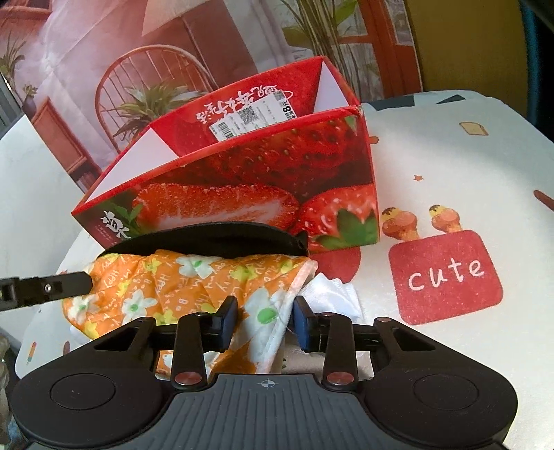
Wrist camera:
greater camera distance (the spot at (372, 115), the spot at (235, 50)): spot at (235, 50)
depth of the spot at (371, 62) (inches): 18
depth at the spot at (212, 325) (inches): 4
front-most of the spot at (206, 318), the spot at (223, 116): spot at (206, 318)
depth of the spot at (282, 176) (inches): 7
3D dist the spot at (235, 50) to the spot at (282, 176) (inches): 21
